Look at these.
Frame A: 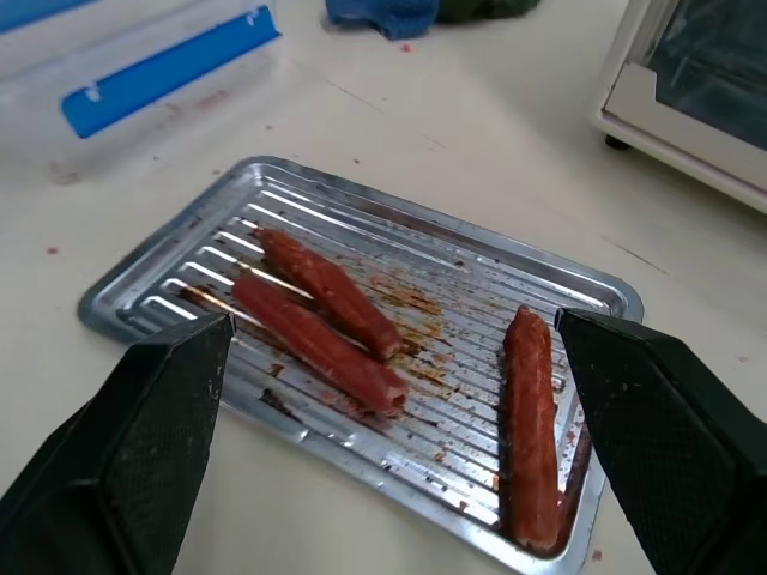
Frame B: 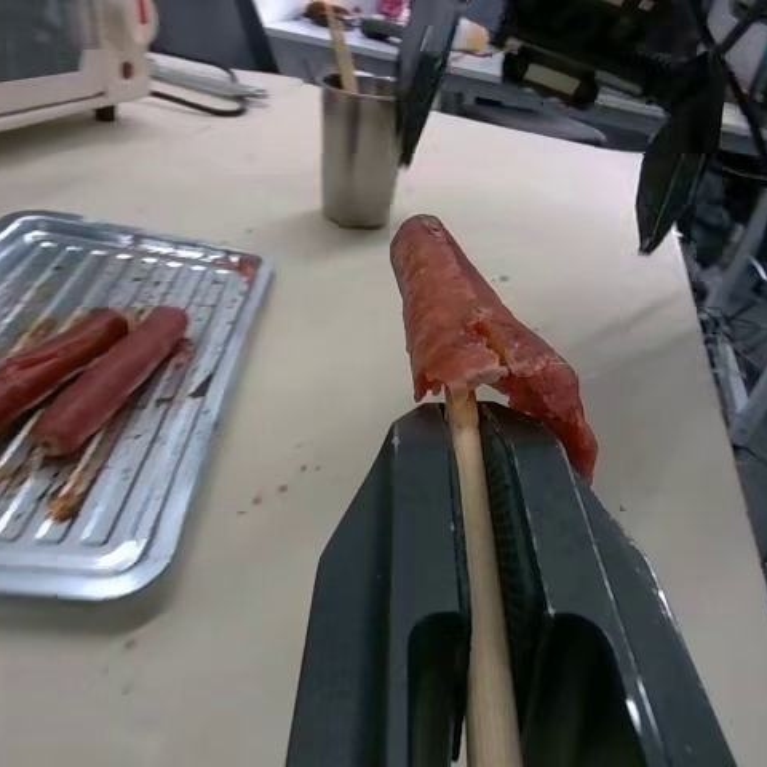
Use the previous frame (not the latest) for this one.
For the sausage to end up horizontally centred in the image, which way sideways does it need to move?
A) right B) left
B
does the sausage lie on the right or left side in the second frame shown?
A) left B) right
A
